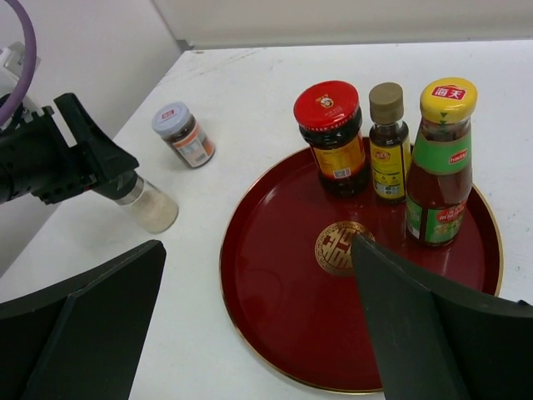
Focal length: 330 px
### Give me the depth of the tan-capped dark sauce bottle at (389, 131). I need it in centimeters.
Around 30.4 centimeters.

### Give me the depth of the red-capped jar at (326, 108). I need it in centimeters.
Around 32.1 centimeters.

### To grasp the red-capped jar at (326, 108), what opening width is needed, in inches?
2.2 inches or so.

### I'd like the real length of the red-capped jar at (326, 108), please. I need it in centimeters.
Around 13.8 centimeters long.

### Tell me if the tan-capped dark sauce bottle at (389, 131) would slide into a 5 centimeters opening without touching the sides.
Yes.

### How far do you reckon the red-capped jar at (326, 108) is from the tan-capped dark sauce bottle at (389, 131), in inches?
Roughly 2.5 inches.

